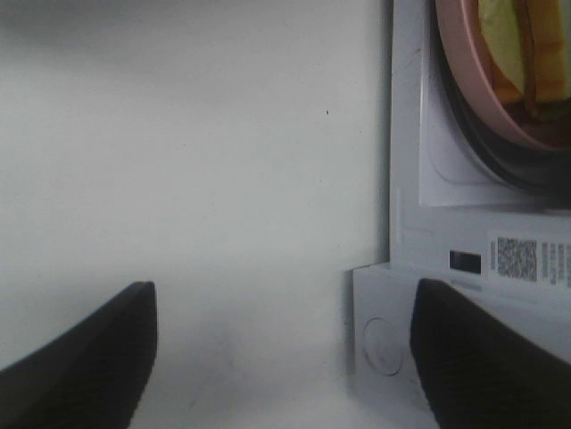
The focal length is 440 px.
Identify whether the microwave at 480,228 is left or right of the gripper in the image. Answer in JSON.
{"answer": "right"}
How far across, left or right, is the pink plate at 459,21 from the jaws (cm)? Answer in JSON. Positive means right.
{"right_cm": 11.2}
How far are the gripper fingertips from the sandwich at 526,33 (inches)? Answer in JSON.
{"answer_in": 11.3}
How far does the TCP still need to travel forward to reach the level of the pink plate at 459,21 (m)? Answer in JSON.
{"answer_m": 0.197}
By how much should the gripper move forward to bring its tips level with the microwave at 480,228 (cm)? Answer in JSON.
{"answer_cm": 10.4}
